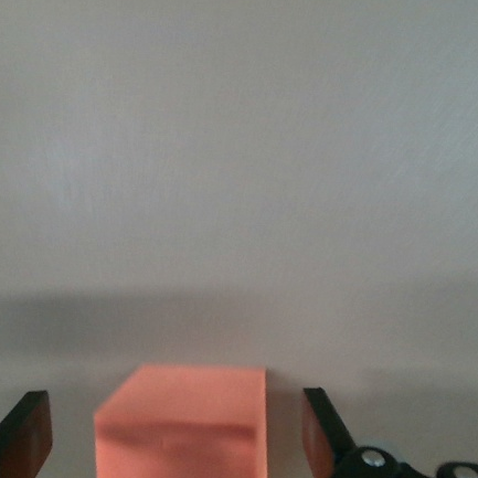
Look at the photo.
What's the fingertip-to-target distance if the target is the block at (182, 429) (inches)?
0.7 in
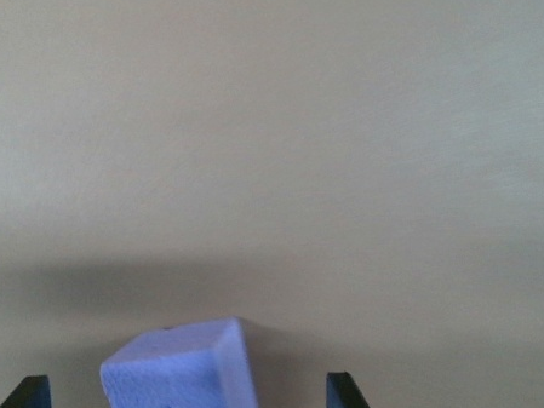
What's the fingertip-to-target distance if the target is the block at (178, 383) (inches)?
1.2 in
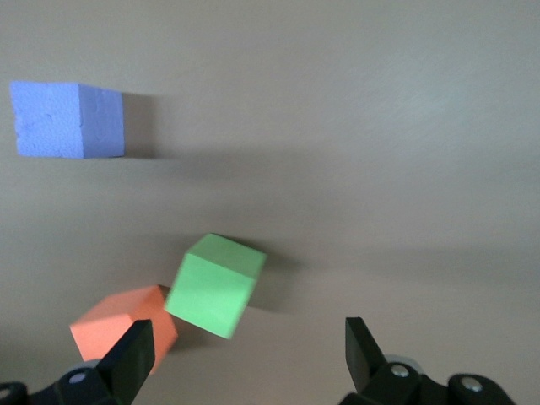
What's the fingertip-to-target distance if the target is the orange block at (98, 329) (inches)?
7.5 in
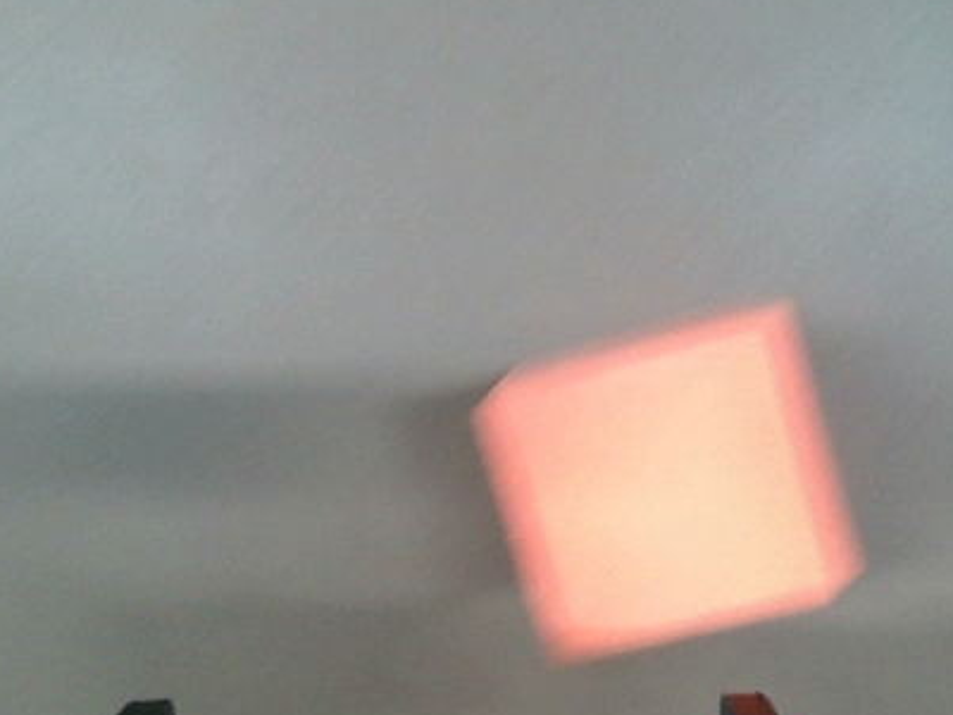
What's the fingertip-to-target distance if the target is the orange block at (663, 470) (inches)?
2.4 in
